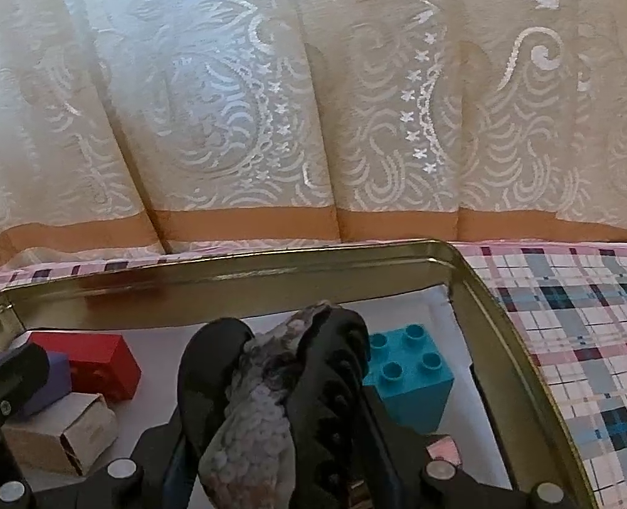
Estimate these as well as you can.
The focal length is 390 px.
[request] Determine whether the teal brick at (409,388) is positioned farther from the camera than the surface at (587,384). (Y/N)
[reply] N
[request] How much distance separates the camera from the grey scaly cover at (258,460) in mm? Digits only.
[reply] 76
[request] The surface at (558,390) — depth in mm? Digits only.
[reply] 169
[request] How much more distant than the surface at (74,368) is the surface at (303,178) in mm? Digits only.
[reply] 121
[request] From this vantage point, how far off is the surface at (382,29) in mm? Digits only.
[reply] 213
[request] Tell me if the surface at (578,354) is beyond 300mm from the camera. (Y/N)
[reply] N
